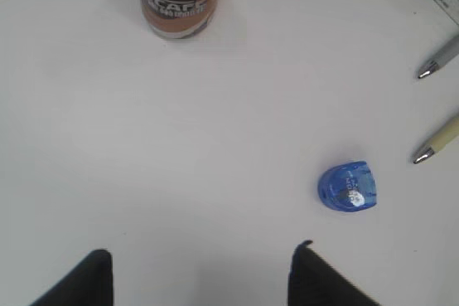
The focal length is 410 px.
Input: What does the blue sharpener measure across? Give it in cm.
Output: 4.2
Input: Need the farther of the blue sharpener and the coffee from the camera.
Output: blue sharpener
